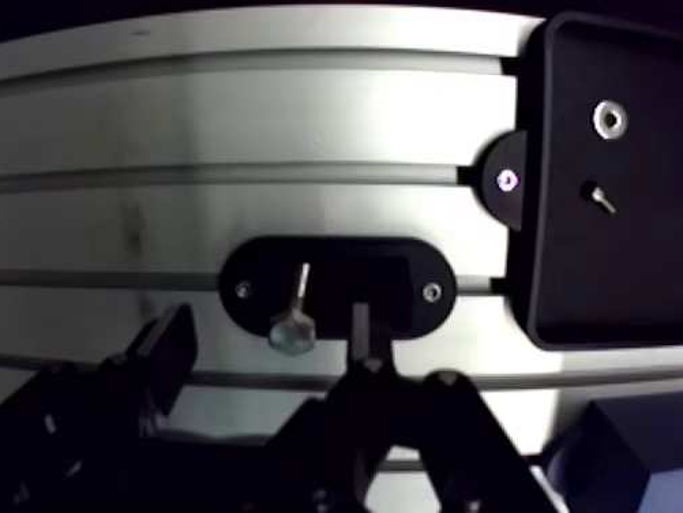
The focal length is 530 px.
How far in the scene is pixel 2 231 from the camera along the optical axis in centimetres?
23.3

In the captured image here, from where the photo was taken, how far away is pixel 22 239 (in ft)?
0.766

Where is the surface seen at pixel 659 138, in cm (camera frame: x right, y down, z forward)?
(14.9, -5.7, 20.9)

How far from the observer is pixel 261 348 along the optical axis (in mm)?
242

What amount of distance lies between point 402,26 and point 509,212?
0.092 metres

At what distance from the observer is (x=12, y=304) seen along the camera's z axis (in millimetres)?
243

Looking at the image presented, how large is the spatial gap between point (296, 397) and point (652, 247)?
190 millimetres

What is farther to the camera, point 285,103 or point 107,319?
point 107,319

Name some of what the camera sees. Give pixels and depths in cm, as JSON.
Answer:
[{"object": "larger black plate", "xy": [674, 259], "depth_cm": 22.2}]

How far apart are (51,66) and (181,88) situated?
7.3cm

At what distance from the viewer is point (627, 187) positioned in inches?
8.48

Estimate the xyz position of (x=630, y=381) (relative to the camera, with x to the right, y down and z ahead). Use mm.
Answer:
(155, 67, 245)

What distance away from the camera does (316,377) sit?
25.1 centimetres

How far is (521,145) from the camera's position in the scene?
8.19 inches

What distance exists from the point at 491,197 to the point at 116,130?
0.170 meters

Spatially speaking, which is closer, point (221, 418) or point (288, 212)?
point (288, 212)

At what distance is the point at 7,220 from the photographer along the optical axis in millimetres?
231
